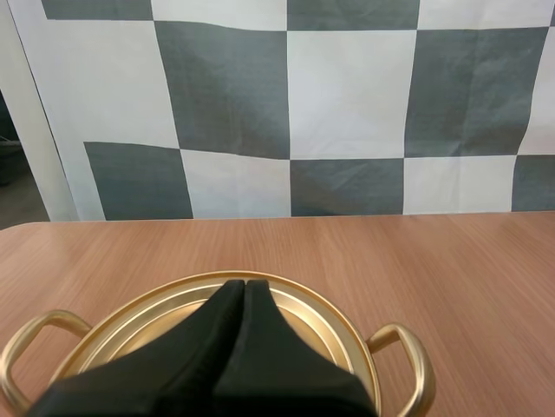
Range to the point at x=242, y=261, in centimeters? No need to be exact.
Around 38 cm.
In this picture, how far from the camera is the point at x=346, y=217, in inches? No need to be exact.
About 18 in.
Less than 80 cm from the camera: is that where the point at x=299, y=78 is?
Yes.
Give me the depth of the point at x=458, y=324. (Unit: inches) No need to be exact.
I'd say 12 in.
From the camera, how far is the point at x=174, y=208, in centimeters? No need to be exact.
About 50 cm from the camera.
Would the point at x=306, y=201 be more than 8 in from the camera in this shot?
Yes.
